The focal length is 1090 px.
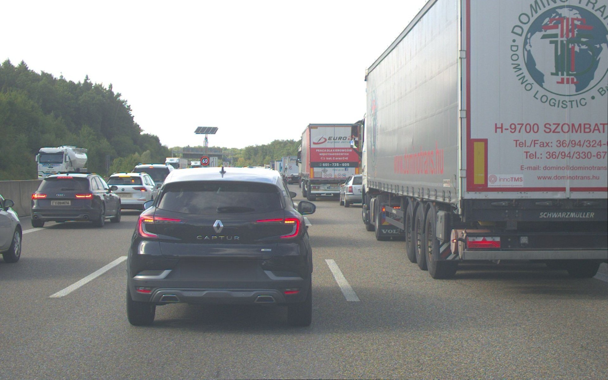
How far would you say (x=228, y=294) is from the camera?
32.4 ft

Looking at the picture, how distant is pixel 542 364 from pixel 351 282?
6322mm

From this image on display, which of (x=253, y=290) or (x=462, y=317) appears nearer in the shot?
(x=253, y=290)

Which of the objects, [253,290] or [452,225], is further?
[452,225]

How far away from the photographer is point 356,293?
13.6m

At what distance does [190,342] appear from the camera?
9.61 m

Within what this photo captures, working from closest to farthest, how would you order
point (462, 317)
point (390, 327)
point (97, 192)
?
point (390, 327)
point (462, 317)
point (97, 192)

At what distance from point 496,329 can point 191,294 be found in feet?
10.1

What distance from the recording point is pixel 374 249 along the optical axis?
2133 cm

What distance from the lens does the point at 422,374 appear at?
326 inches

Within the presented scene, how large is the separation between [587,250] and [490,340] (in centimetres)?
319

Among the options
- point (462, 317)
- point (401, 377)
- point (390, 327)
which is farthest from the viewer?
point (462, 317)

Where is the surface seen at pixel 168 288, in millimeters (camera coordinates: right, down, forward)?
(-1211, 918, 9855)

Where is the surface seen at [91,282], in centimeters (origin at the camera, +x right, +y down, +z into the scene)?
(-285, 130, 1467)

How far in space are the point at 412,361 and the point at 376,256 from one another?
10.8 metres

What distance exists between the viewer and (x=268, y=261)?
991cm

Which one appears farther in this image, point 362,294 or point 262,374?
point 362,294

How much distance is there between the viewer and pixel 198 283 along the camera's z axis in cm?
984

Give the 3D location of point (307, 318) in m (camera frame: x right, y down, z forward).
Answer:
(0.05, 1.25, 10.35)

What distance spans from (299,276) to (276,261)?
0.25 m

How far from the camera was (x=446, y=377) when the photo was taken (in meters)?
8.15

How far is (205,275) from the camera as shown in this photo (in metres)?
9.90

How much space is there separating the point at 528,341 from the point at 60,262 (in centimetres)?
1000
